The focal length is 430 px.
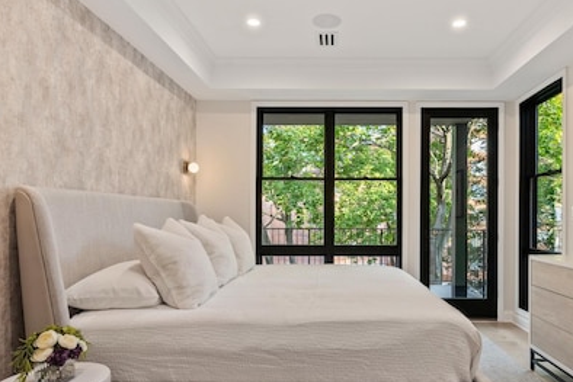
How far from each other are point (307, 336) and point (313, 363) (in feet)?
0.41

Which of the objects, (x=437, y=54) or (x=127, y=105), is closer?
(x=127, y=105)

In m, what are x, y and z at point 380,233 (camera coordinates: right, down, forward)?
(1.07, 0.48, 4.79)

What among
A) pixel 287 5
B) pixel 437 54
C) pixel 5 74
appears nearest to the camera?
pixel 5 74

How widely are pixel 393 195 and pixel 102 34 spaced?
124 inches

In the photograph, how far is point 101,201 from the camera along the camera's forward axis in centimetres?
271

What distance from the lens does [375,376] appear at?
1.88m

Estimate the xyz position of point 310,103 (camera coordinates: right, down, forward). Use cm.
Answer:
(28, -95, 488)

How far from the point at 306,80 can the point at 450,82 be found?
4.70 feet

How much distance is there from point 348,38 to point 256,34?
0.78 meters

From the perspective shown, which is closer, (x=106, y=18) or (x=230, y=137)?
(x=106, y=18)

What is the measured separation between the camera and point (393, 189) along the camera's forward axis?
15.8ft

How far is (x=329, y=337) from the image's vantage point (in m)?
1.93

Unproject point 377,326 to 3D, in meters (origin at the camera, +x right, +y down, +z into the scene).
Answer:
(0.42, 0.62, 1.92)

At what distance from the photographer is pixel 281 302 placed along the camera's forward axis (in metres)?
2.32

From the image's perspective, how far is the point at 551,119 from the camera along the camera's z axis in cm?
400

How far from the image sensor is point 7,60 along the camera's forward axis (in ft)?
7.28

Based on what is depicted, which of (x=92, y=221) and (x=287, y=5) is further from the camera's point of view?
(x=287, y=5)

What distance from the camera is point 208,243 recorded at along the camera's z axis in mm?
3052

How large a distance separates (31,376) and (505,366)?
3.03 m

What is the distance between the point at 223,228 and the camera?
381 centimetres

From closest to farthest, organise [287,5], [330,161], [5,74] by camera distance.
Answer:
[5,74]
[287,5]
[330,161]

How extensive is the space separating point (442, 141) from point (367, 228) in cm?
130
